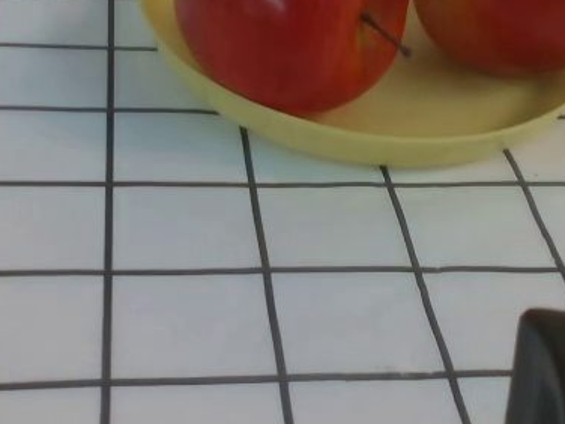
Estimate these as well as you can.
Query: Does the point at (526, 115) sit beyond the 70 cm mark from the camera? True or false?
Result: false
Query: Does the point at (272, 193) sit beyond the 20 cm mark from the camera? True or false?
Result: true
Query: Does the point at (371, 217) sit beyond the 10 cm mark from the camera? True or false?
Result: true
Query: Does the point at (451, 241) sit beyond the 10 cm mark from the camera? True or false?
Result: true
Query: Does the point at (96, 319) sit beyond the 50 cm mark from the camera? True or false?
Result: false
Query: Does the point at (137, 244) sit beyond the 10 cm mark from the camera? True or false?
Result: true
